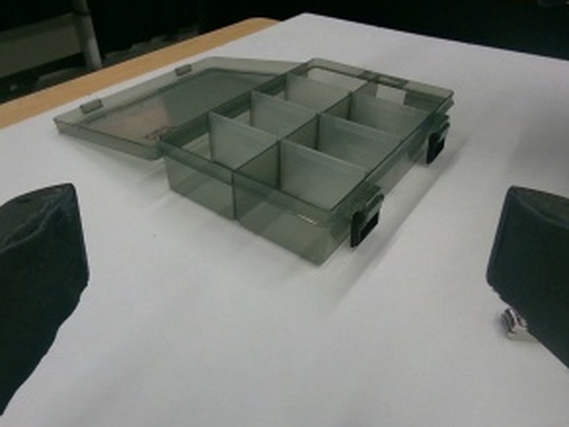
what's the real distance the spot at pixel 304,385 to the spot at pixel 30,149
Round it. That's roughly 29 cm.
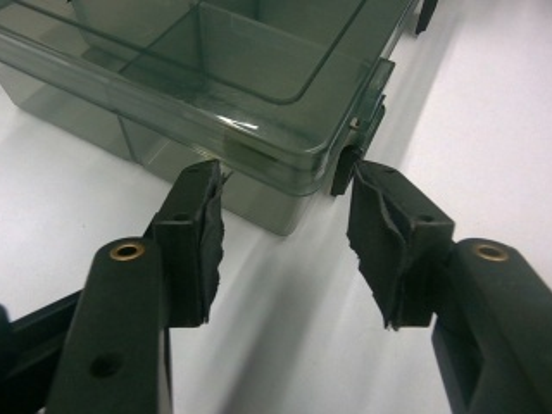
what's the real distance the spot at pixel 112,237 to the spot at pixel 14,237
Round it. That's roughly 3 cm.
